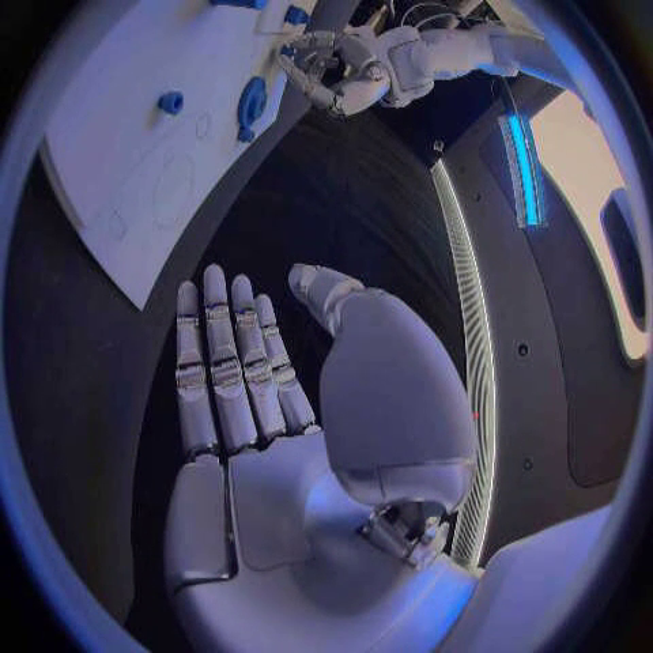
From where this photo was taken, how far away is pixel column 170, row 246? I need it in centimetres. Roughly 17cm.
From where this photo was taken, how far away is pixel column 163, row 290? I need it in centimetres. Roughly 20cm.
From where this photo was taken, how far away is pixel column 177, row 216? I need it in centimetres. Roughly 16cm.
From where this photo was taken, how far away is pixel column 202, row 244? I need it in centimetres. Roughly 27cm.
